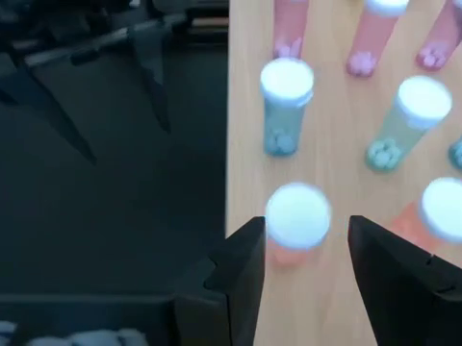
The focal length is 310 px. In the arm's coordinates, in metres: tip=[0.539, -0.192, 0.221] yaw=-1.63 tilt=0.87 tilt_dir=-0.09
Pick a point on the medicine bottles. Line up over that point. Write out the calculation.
Medicine bottles: at (422, 104)
Spot straight below the gripper: (306, 227)
Gap right in the picture ~ 0.063 m
Gap up in the picture ~ 0.071 m
Picture right, in the arm's axes = (cos(yaw), sin(yaw)) = (cos(-1.63), sin(-1.63)) = (-0.059, -0.998)
Picture up, in the arm's axes = (-sin(yaw), cos(yaw)) = (0.998, -0.059)
Move = gap right * picture right + gap up * picture up = 0.063 * (-0.059, -0.998) + 0.071 * (0.998, -0.059) = (0.067, -0.067) m
Goal = tip + move = (0.539, -0.192) + (0.067, -0.067) = (0.606, -0.259) m
Length of the move = sqrt(0.067**2 + (-0.067)**2) = 0.095 m
Lined up before the move (within 0.02 m)? 0.095 >= 0.02, so no
